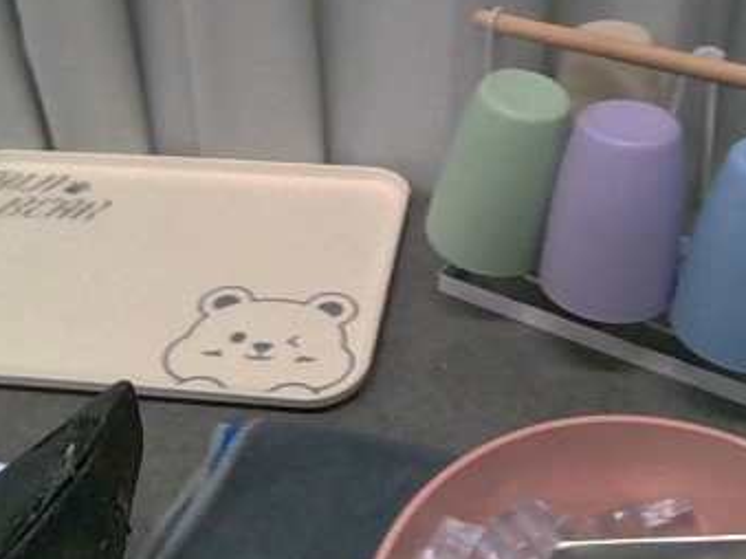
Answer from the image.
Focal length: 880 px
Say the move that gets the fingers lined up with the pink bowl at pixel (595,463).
0.066 metres right; 0.201 metres down
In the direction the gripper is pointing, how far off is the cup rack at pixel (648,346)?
0.335 metres
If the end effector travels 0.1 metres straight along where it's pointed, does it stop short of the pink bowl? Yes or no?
yes
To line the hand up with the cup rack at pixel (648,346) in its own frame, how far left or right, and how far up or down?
0.131 metres right; 0.262 metres down
